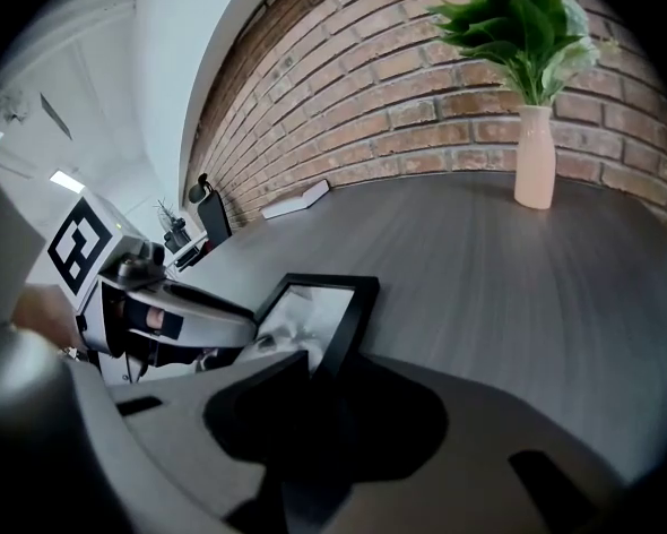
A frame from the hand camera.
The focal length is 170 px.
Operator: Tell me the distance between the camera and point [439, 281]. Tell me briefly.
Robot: 13.9 centimeters.
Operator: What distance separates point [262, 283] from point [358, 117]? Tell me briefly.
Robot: About 47.3 centimeters.
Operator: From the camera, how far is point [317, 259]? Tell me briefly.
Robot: Around 24.2 centimeters.
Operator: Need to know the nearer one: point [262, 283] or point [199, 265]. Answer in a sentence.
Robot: It's point [262, 283].
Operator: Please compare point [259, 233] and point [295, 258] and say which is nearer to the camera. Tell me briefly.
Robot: Point [295, 258].
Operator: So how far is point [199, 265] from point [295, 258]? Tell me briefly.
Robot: 52.8 centimeters
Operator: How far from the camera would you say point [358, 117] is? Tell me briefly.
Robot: Somewhere near 36.8 centimeters.
